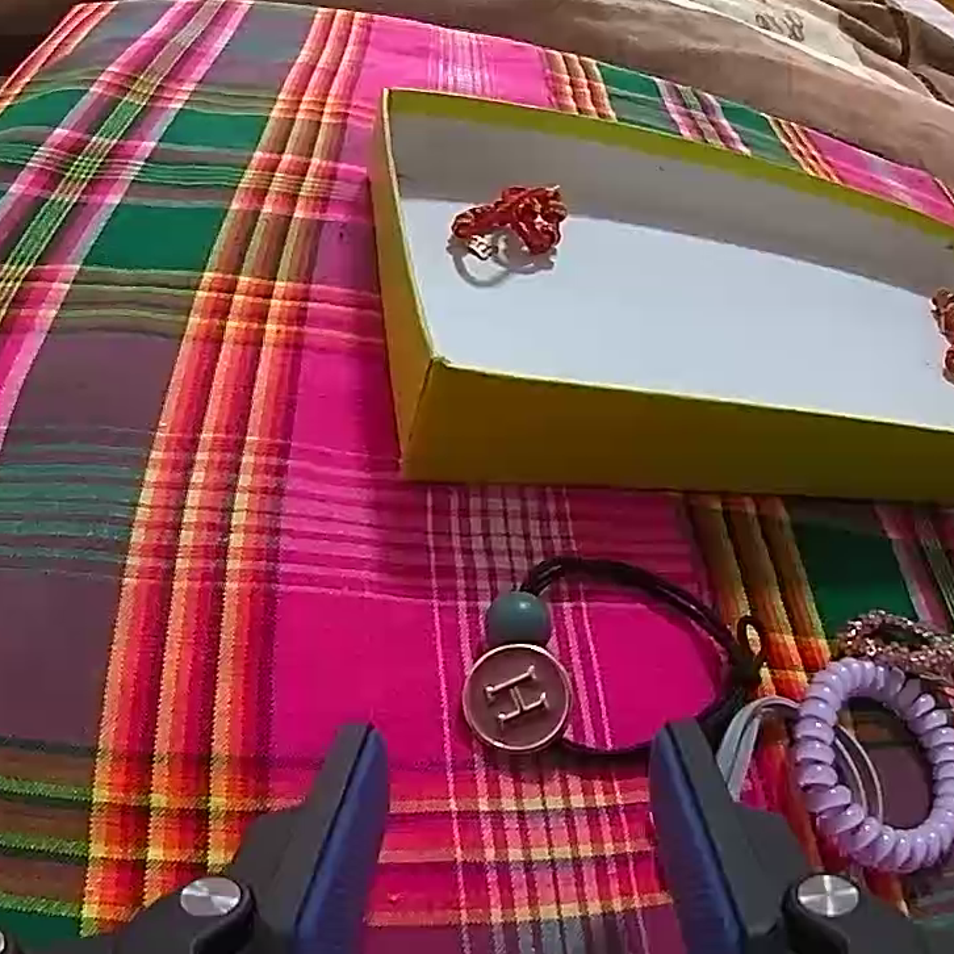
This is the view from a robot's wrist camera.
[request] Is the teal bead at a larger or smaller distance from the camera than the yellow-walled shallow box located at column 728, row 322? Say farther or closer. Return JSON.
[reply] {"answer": "closer"}
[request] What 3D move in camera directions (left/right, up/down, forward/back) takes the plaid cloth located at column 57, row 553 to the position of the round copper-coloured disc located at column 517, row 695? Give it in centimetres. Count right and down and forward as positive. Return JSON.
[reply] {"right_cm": 9.2, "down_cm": 2.6, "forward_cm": 0.4}
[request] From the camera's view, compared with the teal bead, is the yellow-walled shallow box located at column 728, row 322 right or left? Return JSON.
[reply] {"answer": "right"}
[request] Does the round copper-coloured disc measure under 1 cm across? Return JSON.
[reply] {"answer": false}
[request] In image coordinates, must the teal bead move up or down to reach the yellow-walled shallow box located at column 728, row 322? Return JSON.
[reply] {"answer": "up"}
